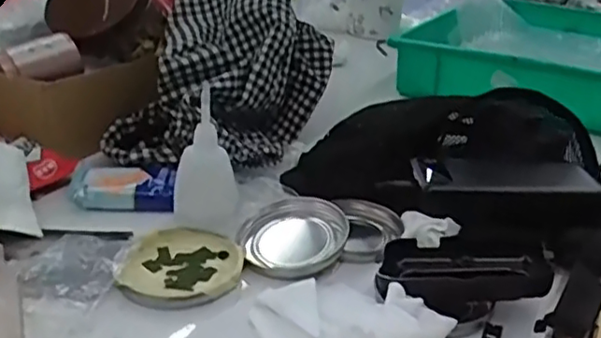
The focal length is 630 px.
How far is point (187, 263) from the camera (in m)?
0.415
